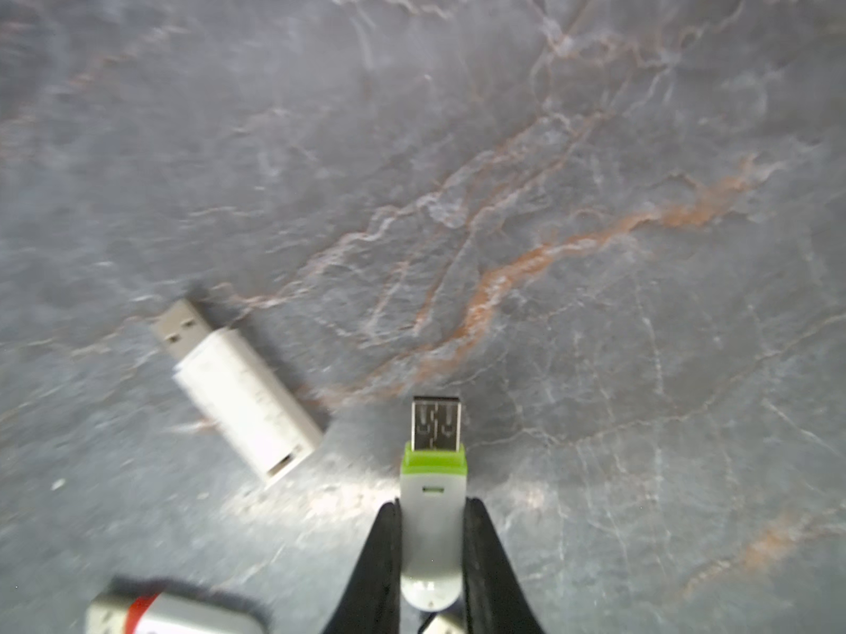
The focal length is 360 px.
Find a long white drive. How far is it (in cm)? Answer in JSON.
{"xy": [240, 394], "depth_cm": 9.8}
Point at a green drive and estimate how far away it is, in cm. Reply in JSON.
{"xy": [433, 460], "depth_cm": 8.9}
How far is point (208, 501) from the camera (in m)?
0.112
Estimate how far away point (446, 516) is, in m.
0.088
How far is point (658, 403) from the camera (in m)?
0.103
